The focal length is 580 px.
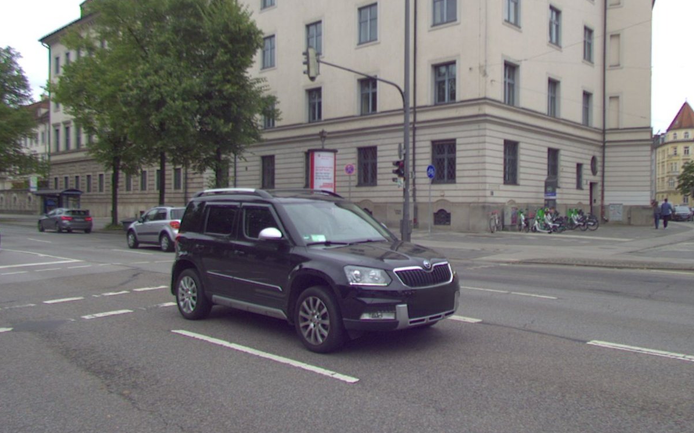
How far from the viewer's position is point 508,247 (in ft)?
66.6

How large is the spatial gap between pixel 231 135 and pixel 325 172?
497cm

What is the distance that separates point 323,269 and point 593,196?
121ft

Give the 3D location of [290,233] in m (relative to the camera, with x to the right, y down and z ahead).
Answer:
(-0.77, 0.23, 8.17)

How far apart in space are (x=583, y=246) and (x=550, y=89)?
16866mm

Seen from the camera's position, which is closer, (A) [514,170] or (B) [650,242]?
(B) [650,242]

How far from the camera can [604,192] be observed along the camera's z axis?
127 feet

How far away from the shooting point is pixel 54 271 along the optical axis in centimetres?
1358

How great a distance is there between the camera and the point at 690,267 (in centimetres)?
1386

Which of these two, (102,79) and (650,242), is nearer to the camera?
(650,242)

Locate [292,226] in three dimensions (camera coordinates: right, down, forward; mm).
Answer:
(-759, 132, 8404)

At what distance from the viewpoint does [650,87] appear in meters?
37.1

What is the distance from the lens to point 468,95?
94.6ft

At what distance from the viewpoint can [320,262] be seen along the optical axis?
6.27 meters

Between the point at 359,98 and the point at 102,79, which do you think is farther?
the point at 359,98

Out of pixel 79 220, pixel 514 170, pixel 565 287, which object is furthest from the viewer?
pixel 79 220

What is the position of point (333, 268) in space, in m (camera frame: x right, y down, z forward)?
(-0.13, 0.54, 6.28)

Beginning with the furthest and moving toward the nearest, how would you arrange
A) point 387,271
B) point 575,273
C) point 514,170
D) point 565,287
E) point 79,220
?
point 79,220, point 514,170, point 575,273, point 565,287, point 387,271

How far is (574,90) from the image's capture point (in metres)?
35.6

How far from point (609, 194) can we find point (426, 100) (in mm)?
16339

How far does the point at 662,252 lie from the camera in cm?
1804

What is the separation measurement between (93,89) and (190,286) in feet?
79.6

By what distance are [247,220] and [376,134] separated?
26.9 meters
